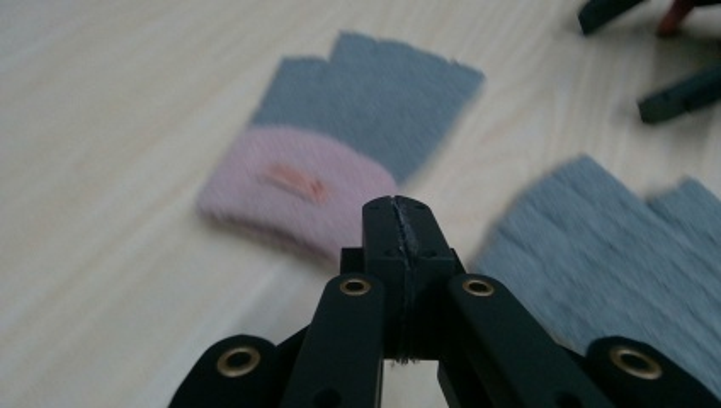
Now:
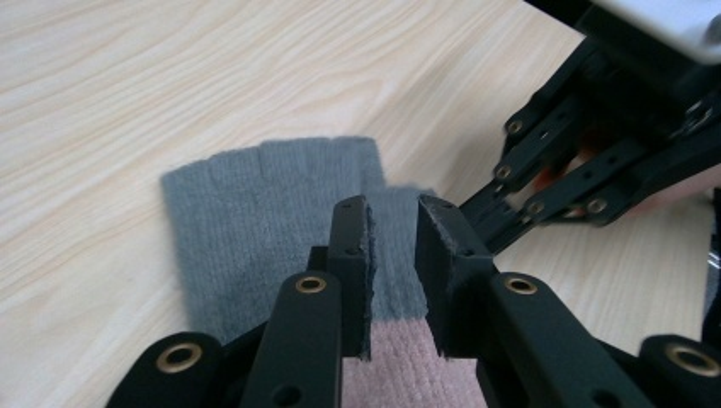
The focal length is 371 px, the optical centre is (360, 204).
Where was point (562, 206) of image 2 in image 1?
moved
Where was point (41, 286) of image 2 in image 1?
hidden
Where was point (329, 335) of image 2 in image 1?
on the gripper
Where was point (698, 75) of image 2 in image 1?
moved
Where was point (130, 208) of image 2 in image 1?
hidden
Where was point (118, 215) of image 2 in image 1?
hidden
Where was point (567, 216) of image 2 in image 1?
moved
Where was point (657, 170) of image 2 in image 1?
out of view
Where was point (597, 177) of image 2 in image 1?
moved
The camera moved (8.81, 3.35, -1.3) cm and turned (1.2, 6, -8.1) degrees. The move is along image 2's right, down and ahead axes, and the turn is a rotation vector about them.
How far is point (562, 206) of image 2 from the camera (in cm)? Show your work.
In image 1: it moved, so can't triangulate
Estimated depth: about 15.4 cm
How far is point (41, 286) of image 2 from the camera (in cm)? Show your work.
In image 1: hidden, so can't triangulate
Estimated depth: about 14.6 cm
